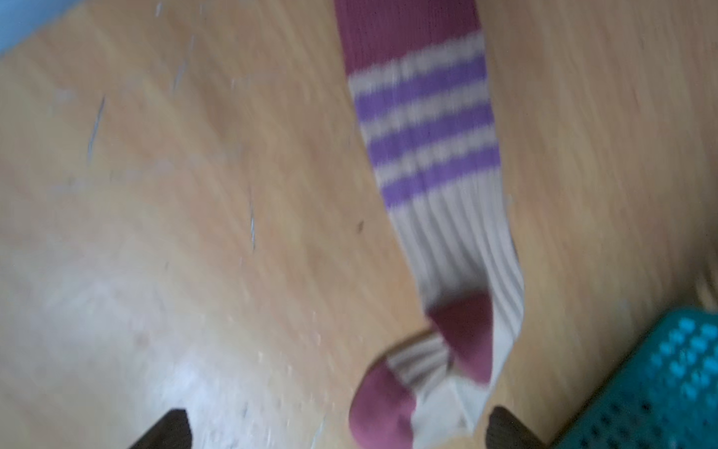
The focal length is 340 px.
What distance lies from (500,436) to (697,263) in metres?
0.308

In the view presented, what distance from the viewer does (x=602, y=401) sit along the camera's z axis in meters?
0.265

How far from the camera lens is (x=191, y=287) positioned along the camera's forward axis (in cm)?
16.4

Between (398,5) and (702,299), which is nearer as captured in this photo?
(398,5)

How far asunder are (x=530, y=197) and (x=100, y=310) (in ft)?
0.826

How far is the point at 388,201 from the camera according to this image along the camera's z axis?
189 mm

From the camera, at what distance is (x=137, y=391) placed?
6.45 inches

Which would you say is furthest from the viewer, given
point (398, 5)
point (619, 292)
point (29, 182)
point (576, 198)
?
point (619, 292)

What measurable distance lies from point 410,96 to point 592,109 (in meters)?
0.128

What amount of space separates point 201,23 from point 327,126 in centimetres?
7.2

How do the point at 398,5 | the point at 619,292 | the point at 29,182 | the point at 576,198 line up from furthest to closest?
1. the point at 619,292
2. the point at 576,198
3. the point at 398,5
4. the point at 29,182

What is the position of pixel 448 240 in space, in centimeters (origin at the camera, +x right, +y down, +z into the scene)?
(5.2, 0.9, 20.4)

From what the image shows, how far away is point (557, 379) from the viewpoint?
26.4cm

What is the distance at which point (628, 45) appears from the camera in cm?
23.1

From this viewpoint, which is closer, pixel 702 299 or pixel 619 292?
pixel 619 292

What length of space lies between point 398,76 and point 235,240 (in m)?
0.116

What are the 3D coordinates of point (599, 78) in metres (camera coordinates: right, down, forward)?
(0.149, -0.085, 0.228)

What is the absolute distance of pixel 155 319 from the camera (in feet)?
0.528

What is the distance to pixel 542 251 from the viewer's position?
23.7 centimetres

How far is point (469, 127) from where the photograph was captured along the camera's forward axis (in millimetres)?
198

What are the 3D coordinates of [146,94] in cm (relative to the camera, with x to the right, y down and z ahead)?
(-9.7, -5.5, 14.4)

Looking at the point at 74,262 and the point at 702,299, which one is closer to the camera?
the point at 74,262

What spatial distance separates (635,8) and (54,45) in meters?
0.318
